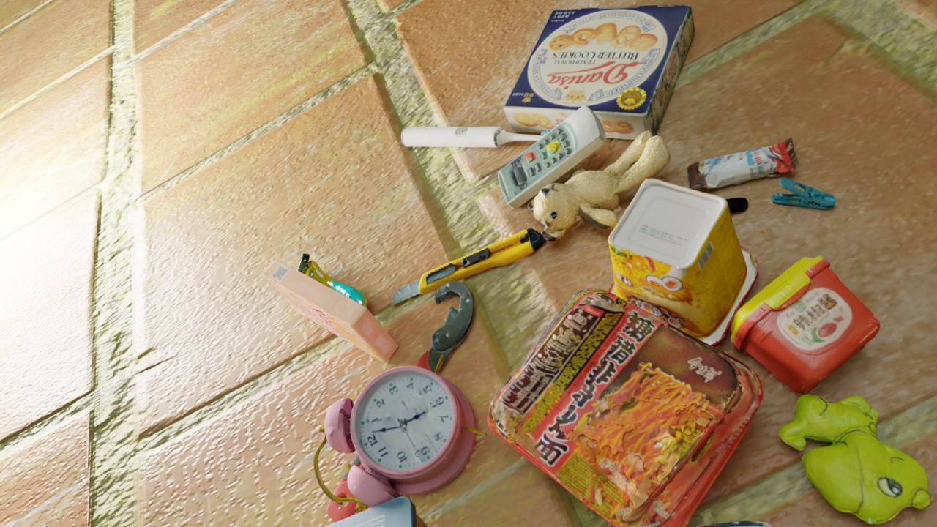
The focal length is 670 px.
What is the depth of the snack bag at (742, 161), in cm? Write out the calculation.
Edges: (688, 181), (796, 153)
True span across the line of sight ≈ 11.3 cm
Span in the image = √((796 − 688)² + (181 − 153)²) = 112 px
Depth = focal length × true span / span in the image = 670 × 11.3 / 112 = 67.6 cm
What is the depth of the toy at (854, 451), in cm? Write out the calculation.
Edges: (802, 395), (899, 513)
True span across the line of sight ≈ 11.5 cm
Span in the image = √((899 − 802)² + (513 − 395)²) = 153 px
Depth = focal length × true span / span in the image = 670 × 11.5 / 153 = 50.4 cm
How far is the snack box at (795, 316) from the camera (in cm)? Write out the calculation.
Edges: (734, 347), (829, 264)
True span across the line of sight ≈ 10.3 cm
Span in the image = √((829 − 734)² + (347 − 264)²) = 126 px
Depth = focal length × true span / span in the image = 670 × 10.3 / 126 = 54.8 cm
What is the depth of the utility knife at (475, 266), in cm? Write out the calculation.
Edges: (391, 301), (544, 236)
True span across the line of sight ≈ 18.6 cm
Span in the image = √((544 − 391)² + (301 − 236)²) = 166 px
Depth = focal length × true span / span in the image = 670 × 18.6 / 166 = 75.1 cm
